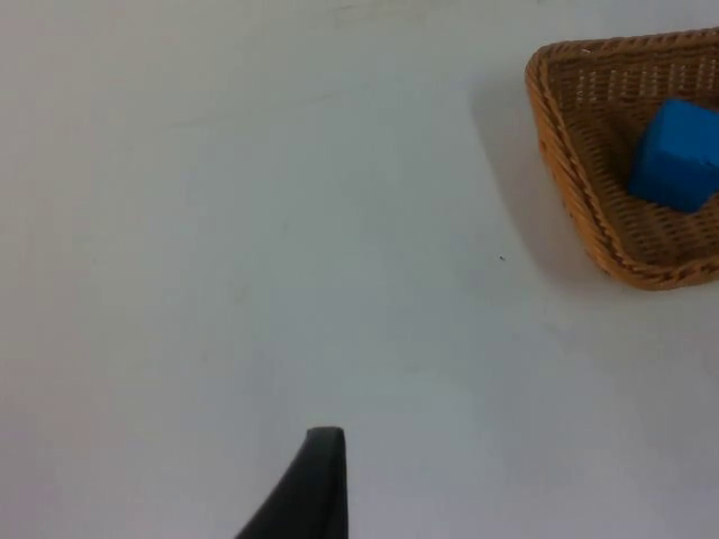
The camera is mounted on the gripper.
Q1. Who's farther from the camera here, the point at (373, 83) or the basket at (573, 168)?
[A] the point at (373, 83)
[B] the basket at (573, 168)
A1. A

Q2. Who's farther from the camera here, the blue cube at (676, 155) or the point at (440, 136)?
[A] the point at (440, 136)
[B] the blue cube at (676, 155)
A2. A

Q3. Who's farther from the camera here, the point at (134, 102) or the point at (73, 456)?
[A] the point at (73, 456)
[B] the point at (134, 102)
A3. B

Q4. Who's farther from the camera here, the point at (385, 353) or the point at (502, 42)?
[A] the point at (502, 42)
[B] the point at (385, 353)
A4. A

Q5. Let me know whether the point at (500, 364) is farther from the camera than 90 cm.
[A] Yes
[B] No
A5. B

